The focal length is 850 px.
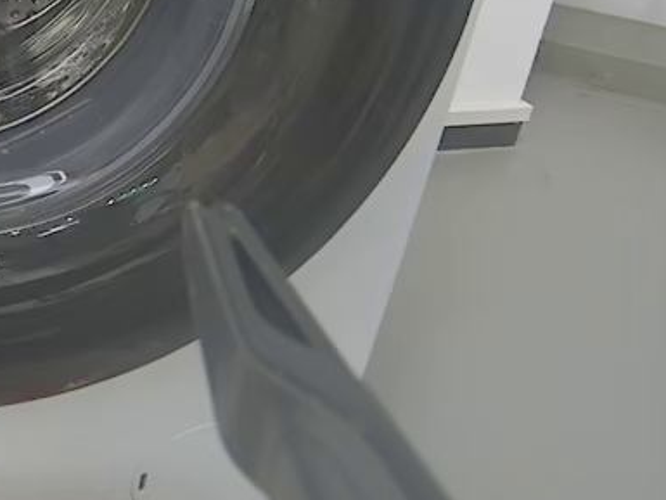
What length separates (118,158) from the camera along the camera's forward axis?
0.455 metres

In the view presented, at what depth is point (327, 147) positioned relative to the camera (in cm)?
45.0

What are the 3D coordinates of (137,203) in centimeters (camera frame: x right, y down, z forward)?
(-10.0, -2.4, 44.1)

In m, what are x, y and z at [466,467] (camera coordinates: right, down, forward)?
(0.111, 0.196, 0.864)

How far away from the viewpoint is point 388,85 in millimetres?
442

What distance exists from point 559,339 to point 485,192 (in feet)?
1.035

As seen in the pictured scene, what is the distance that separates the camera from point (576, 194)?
54.23 inches

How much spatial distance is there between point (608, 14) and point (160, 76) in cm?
169.5

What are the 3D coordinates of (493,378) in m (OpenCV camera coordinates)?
(0.155, 0.129, 0.984)

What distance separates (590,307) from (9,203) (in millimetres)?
835

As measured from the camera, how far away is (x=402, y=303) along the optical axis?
3.444 ft

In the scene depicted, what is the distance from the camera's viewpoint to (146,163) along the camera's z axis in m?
0.442

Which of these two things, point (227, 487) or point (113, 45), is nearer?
point (113, 45)

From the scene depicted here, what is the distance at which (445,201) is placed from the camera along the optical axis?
1.278 m

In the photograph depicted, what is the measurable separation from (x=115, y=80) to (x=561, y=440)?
0.626 meters

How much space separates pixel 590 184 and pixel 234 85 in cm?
105.5

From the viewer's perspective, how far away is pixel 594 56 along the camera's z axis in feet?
5.935

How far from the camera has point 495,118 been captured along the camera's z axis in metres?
1.424

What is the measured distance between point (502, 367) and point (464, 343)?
0.149 ft
